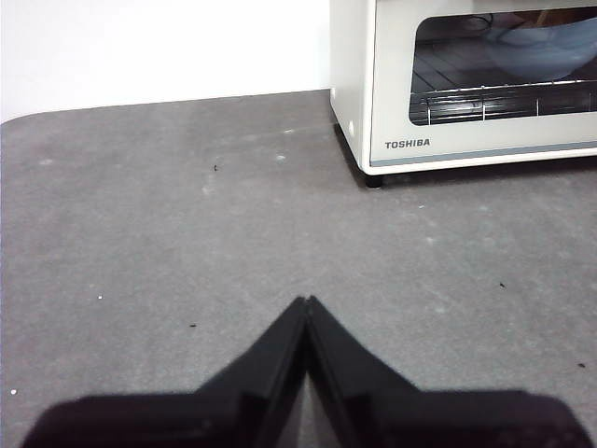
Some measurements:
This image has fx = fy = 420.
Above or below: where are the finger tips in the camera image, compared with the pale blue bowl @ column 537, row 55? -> Below
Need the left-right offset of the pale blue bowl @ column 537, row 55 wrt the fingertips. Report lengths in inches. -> Right by 7.7 in
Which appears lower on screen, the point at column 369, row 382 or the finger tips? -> The point at column 369, row 382
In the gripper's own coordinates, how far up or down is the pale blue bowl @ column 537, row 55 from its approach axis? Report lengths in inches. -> Up by 3.1 in
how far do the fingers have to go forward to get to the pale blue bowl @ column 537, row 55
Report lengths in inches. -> Approx. 11.1 in
